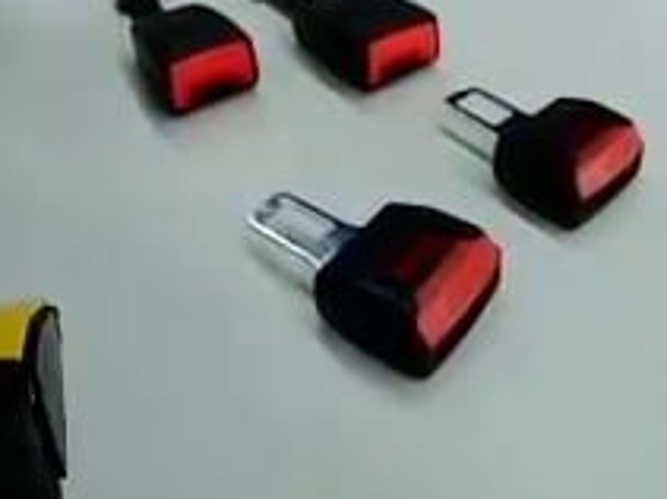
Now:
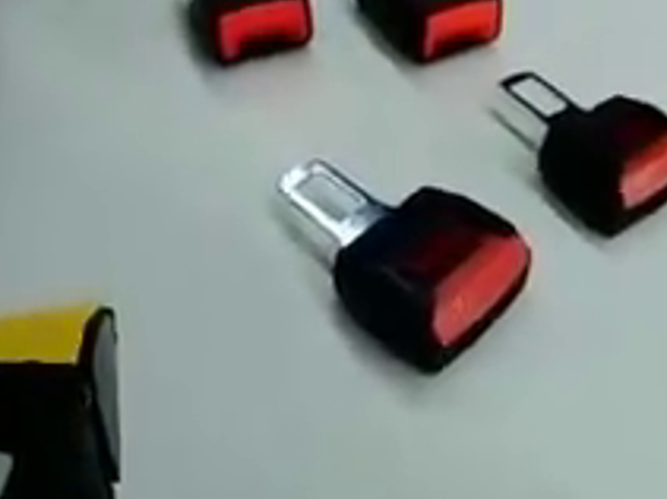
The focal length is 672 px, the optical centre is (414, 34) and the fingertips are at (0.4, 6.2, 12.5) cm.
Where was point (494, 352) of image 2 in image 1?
[476, 351]
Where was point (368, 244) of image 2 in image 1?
[343, 264]
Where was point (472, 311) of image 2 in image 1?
[452, 313]
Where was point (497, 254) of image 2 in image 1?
[468, 257]
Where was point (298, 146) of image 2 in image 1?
[260, 182]
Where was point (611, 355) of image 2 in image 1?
[591, 340]
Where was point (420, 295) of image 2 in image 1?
[401, 304]
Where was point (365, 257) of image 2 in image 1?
[342, 275]
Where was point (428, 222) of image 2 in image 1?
[398, 235]
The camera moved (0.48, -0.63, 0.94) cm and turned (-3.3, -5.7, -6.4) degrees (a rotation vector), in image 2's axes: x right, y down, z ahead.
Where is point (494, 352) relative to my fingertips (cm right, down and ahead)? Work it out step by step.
In image 1: (476, 351)
Lens distortion: significant, but it mostly cancels in the depth
Corrected for the turn = (476, 351) rotated by (3.3, 5.7, 6.4) degrees = (508, 317)
Parallax in y = 317 - 352 = -35 px
Pixels from centre = 317 - 34 = 283 px
Depth = (focal length * move down - pixels from centre * move ahead) / parallax = (672 * (-0.63) - 283 * 0.94) / (-35) = (-423.36 - 266.02) / (-35) = -689.38 / (-35) = 19.7 cm
Right of the camera ≈ 2.6 cm
Down from the camera ≈ 10.2 cm
From the fingertips = (right, down, depth) - fingertips = (2.6, 10.2, 19.7) - (0.4, 6.2, 12.5) = (2.2, 4.0, 7.2) cm
Would the fingertips close on that exact spot? no
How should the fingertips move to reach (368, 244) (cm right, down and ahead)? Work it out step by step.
In image 1: (343, 264)
Lens distortion: small
Corrected for the turn = (343, 264) rotated by (3.3, 5.7, 6.4) degrees = (388, 215)
Parallax in y = 215 - 244 = -29 px
Pixels from centre = 215 - 34 = 181 px
Depth = (focal length * move down - pixels from centre * move ahead) / parallax = (672 * (-0.63) - 181 * 0.94) / (-29) = (-423.36 - 170.14) / (-29) = -593.5 / (-29) = 20.5 cm
Right of the camera ≈ -1.5 cm
Down from the camera ≈ 6.6 cm
From the fingertips = (right, down, depth) - fingertips = (-1.5, 6.6, 20.5) - (0.4, 6.2, 12.5) = (-1.9, 0.4, 8.0) cm
Would the fingertips close on that exact spot? no
